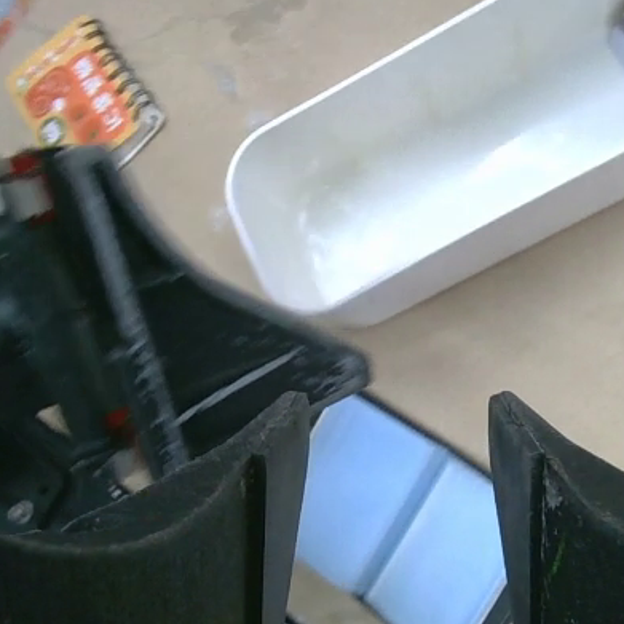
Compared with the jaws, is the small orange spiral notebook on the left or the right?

left

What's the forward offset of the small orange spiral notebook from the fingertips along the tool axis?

0.321 m

